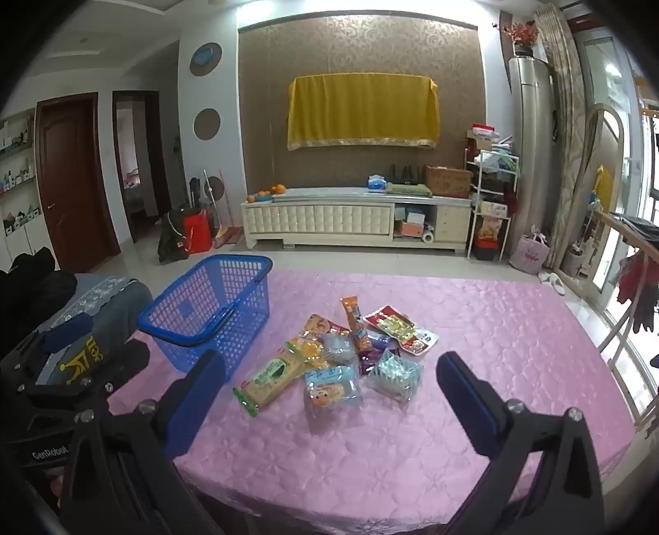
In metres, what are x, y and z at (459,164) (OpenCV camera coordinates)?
(0.888, -0.797, 1.465)

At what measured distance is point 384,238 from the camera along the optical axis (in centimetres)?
150.3

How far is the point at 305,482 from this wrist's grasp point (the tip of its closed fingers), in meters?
0.213

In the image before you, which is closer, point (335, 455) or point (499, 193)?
point (335, 455)

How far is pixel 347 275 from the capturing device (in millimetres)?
594

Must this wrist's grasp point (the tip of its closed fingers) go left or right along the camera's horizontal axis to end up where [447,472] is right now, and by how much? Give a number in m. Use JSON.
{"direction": "right", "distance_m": 0.136}

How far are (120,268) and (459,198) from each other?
248.9 cm

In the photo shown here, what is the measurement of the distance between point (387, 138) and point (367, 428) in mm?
1609

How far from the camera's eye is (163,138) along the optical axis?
1977mm

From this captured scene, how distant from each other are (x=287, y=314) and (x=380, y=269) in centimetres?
93.5

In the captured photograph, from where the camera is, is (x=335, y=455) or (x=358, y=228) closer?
(x=335, y=455)

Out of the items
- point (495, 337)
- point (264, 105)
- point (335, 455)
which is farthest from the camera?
point (264, 105)

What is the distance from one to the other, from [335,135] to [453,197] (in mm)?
848

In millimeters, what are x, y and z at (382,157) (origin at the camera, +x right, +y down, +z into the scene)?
(337, -809, 1514)

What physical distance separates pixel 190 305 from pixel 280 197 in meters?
1.166

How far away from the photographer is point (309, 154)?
1.550m

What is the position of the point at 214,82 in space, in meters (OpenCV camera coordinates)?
(-0.853, -1.419, 1.257)

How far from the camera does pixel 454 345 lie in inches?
15.42

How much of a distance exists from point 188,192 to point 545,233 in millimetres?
2652

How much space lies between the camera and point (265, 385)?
1.045 ft

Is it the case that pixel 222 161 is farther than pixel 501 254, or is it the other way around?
pixel 222 161

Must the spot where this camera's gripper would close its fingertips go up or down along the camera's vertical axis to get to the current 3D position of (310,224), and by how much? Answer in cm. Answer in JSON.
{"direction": "up", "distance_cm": 36.3}

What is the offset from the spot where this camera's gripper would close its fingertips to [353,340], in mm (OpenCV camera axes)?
(32, 60, 255)

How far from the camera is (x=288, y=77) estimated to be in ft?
4.175

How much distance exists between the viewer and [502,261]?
1439 millimetres

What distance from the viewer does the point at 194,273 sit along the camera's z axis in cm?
42.2

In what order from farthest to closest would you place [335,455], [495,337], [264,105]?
[264,105] > [495,337] > [335,455]
